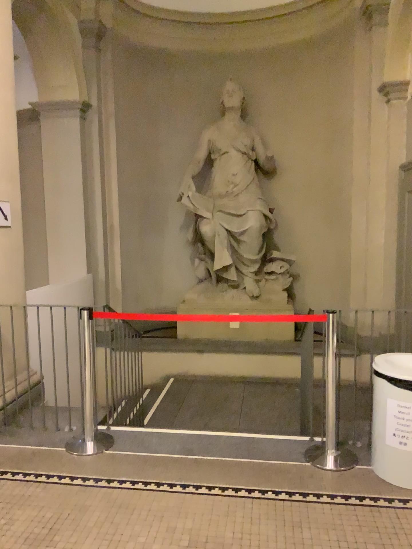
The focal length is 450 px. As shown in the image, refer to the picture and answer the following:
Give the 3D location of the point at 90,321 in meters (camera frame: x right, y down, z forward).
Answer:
(-0.84, 0.39, 3.33)

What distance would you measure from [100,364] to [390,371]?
215cm

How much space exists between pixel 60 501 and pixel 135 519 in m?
0.48

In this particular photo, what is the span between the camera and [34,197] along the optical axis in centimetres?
437

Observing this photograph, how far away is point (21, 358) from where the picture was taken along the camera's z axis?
12.9 ft

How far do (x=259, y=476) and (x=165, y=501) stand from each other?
638 millimetres

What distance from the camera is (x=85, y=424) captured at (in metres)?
3.38

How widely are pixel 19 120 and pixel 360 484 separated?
3.95m

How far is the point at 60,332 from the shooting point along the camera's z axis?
11.6 feet

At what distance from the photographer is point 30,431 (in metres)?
3.48

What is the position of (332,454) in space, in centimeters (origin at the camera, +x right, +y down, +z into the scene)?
(85, 125, 305)

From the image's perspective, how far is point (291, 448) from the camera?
3.19m

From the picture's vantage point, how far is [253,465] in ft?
9.88

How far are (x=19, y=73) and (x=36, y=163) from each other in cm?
81

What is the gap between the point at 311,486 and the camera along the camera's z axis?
8.97 ft

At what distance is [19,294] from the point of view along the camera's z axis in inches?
160

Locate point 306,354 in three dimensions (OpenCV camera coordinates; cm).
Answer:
(76, 64, 340)
